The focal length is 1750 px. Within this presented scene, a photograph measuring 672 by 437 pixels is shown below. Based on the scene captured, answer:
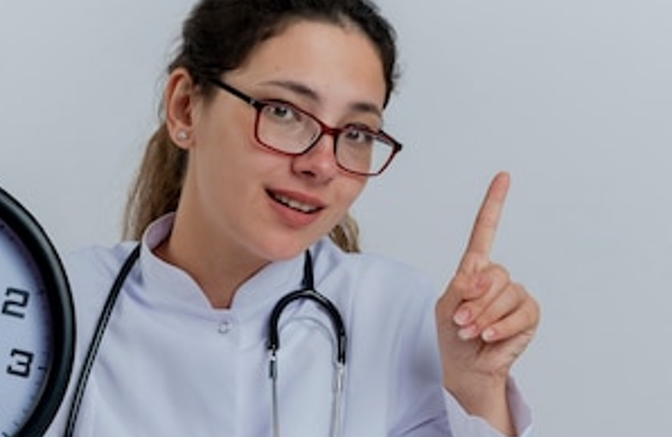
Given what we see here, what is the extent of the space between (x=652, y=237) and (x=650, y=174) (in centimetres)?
11

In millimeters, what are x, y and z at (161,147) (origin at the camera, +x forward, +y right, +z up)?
(2325, -232, 94)

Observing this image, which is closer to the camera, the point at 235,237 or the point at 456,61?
the point at 235,237

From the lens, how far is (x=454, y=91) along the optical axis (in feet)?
10.2

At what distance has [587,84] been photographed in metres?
3.14

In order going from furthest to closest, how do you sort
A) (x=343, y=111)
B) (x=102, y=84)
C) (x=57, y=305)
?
(x=102, y=84)
(x=343, y=111)
(x=57, y=305)

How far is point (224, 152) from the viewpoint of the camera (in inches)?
80.6

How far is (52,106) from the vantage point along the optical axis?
116 inches

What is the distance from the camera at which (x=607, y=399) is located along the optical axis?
3.13 metres

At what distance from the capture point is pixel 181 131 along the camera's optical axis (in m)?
2.16

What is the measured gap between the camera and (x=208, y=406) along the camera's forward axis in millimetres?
2041

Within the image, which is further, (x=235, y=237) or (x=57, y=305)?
(x=235, y=237)

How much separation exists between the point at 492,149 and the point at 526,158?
6 cm

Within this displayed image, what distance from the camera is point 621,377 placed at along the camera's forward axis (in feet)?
10.3

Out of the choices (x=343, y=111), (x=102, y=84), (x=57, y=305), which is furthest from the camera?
(x=102, y=84)

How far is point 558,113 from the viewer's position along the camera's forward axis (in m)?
3.13

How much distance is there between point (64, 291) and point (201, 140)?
611 mm

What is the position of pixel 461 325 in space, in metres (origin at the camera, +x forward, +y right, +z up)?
(1.89, 0.13, -0.12)

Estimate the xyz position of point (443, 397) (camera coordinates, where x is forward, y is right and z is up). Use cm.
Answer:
(211, 13, -22)

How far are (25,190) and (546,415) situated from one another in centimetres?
100

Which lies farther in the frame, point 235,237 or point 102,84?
point 102,84

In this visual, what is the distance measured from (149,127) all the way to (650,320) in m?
0.95

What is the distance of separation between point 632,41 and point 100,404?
1.48 metres
